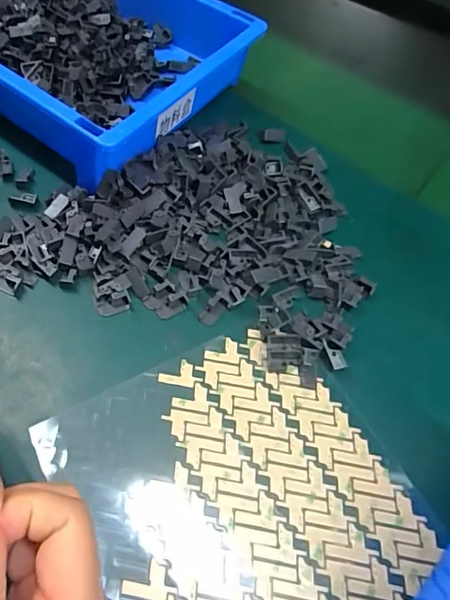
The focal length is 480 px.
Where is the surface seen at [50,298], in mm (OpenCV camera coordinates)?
(-123, -2, 320)

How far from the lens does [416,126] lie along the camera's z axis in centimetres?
48.3

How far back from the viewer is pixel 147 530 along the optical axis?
272 mm

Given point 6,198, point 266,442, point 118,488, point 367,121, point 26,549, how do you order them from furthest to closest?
point 367,121
point 6,198
point 266,442
point 118,488
point 26,549

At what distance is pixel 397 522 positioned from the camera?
304mm

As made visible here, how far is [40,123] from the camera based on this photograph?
1.087ft

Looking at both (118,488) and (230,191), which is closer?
(118,488)

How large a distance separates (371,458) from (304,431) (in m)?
0.038

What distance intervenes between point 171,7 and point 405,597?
460 millimetres

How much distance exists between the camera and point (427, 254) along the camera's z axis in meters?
0.402

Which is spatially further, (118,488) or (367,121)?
(367,121)

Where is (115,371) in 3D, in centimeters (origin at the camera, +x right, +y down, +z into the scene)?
(-7.3, 4.3, 31.0)

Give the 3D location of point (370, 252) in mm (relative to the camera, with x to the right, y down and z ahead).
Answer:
(103, -40, 391)

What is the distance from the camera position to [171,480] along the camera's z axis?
287mm

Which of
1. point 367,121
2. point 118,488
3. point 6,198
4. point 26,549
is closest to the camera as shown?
point 26,549

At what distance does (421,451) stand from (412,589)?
0.236ft

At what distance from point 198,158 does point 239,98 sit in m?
0.109

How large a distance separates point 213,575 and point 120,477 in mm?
65

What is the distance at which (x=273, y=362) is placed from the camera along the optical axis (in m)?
0.330

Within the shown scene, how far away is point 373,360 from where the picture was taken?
35.1 centimetres

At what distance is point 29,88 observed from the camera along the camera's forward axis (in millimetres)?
312

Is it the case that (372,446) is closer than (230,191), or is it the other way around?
(372,446)

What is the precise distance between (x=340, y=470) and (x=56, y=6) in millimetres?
419
